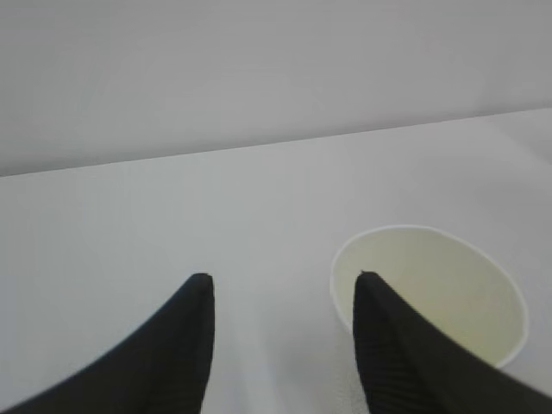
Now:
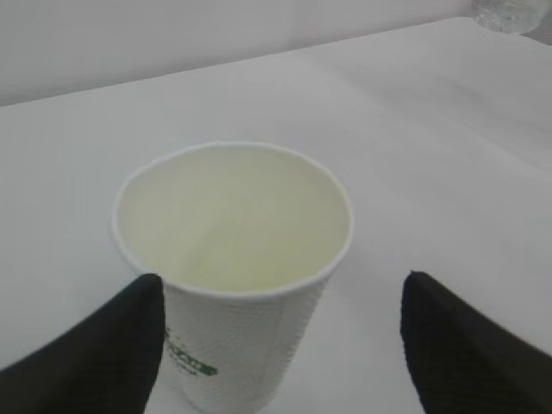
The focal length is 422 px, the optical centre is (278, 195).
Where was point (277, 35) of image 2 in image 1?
[450, 125]
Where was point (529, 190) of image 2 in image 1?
out of view
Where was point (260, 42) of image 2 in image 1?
[433, 131]
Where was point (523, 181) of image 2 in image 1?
out of view
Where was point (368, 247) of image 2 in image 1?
[538, 354]
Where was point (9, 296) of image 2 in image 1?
[224, 334]
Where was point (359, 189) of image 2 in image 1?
[531, 291]
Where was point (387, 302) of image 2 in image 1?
out of view
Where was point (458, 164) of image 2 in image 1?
out of view
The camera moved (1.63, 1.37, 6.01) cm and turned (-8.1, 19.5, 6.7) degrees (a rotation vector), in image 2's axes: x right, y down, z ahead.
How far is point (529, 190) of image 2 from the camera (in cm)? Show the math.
Match in image 1: out of view, so can't triangulate
Depth by eye ≈ 43.3 cm
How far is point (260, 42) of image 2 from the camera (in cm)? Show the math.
Match in image 1: (433, 131)
Lens distortion: small
Without the rotation = (433, 131) rotated by (8.1, -19.5, -6.7) degrees = (274, 64)
Disparity in y = 64 - 42 = 22 px
Pixels from centre = 64 - 195 = -131 px
Depth = (focal length × move down - pixels from centre × move ahead) / disparity = (422 × 1.37 - (-131) × 6.01) / 22 = (578.14 - (-787.31)) / 22 = 1365.45 / 22 = 62.1 cm
